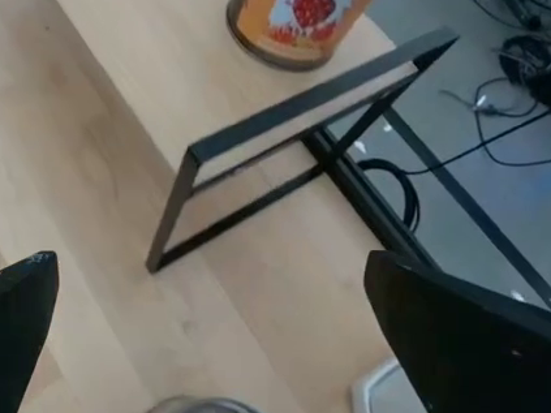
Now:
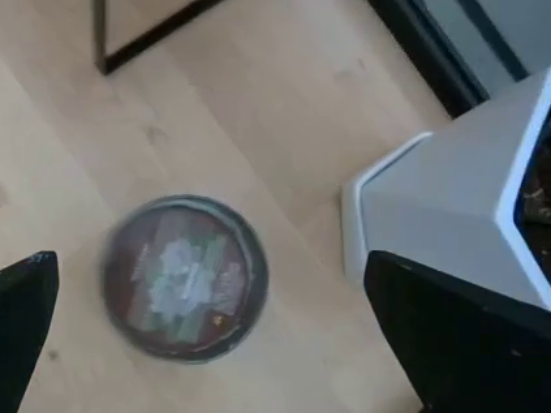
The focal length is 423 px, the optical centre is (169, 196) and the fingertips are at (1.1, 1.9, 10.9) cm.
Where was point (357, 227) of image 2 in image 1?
out of view
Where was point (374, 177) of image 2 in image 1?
[380, 382]
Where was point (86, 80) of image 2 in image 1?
[137, 277]
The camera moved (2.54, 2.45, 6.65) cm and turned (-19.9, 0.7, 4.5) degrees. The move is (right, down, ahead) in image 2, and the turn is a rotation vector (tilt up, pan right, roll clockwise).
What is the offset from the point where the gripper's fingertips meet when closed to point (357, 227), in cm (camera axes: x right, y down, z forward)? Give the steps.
In image 1: out of view, so can't triangulate
Depth ≈ 27.6 cm
Right of the camera = (x − centre x) × depth / focal length = (357 − 169) × 27.6 / 423 = 12.3 cm
Down from the camera = (y − centre y) × depth / focal length = (227 − 196) × 27.6 / 423 = 2.0 cm
From the fingertips = (right, down, depth) − fingertips = (12.3, 2.0, 27.6) − (1.1, 1.9, 10.9) = (11.2, 0.1, 16.7) cm
Would the fingertips close on that exact spot? no
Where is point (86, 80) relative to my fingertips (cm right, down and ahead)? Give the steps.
In image 1: (137, 277)
Lens distortion: small
With the camera's turn undone = (137, 277) rotated by (19.9, -0.7, -4.5) degrees = (133, 131)
Shift in y = 131 − 80 = 51 px
Pixels from centre = 131 − 196 = -65 px
Depth = (focal length × move down − pixels from centre × move ahead) / shift = (423 × 2.45 − (-65) × 6.65) / 51 = (1036.35 − (-432.25)) / 51 = 1468.6 / 51 = 28.8 cm
Right of the camera = (x − centre x) × depth / focal length = (86 − 169) × 28.8 / 423 = -5.7 cm
Down from the camera = (y − centre y) × depth / focal length = (80 − 196) × 28.8 / 423 = -7.9 cm
From the fingertips = (right, down, depth) − fingertips = (-5.7, -7.9, 28.8) − (1.1, 1.9, 10.9) = (-6.8, -9.8, 17.9) cm
Would the fingertips close on that exact spot? no
